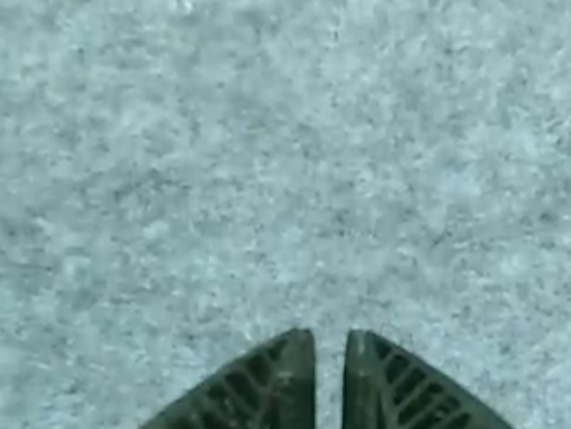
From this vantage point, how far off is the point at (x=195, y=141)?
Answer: 6.0 in
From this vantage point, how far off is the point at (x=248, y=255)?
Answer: 6.0 in
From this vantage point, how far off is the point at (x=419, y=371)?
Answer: 4.6 in
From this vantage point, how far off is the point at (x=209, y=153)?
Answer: 6.0 in
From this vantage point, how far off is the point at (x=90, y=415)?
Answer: 5.9 in
